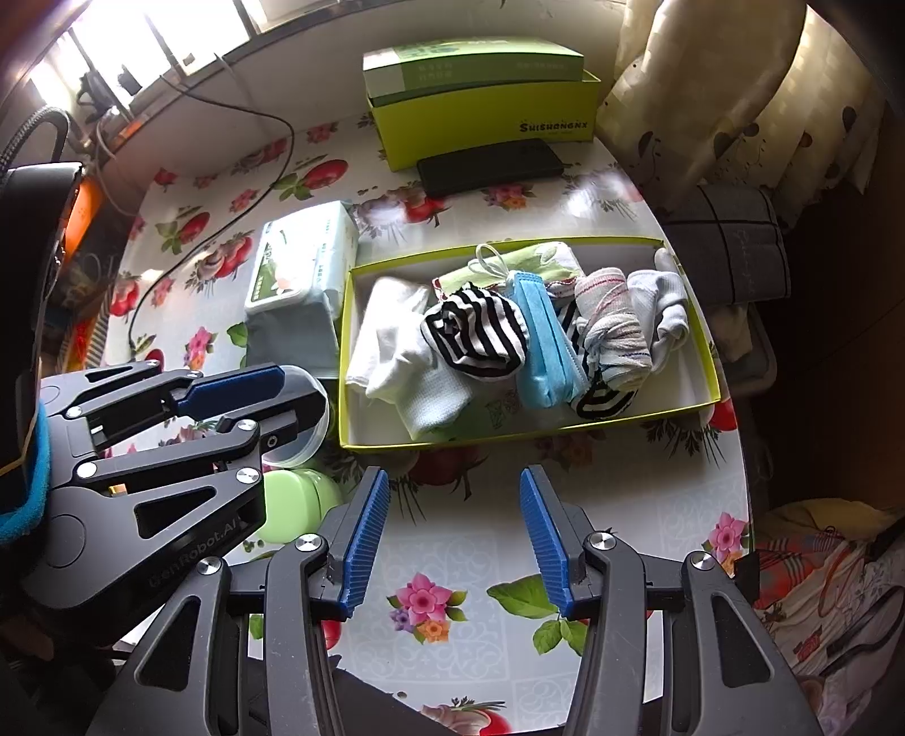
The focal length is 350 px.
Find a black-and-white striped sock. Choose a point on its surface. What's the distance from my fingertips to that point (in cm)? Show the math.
Where the fingertips would meet: at (454, 480), depth ≈ 12.9 cm
Black-and-white striped sock: at (479, 330), depth ≈ 20.2 cm
Forward = object depth − fingertip depth = 20.2 − 12.9 = 7.3 cm
Right of the fingertips ≈ 1.5 cm
Down from the fingertips ≈ -6.8 cm
Total distance = √(forward² + right² + down²) = √(7.3² + 1.5² + (-6.8)²) = 10.1 cm
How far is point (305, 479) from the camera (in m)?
0.21
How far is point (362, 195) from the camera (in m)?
0.36
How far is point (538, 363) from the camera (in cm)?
19.6
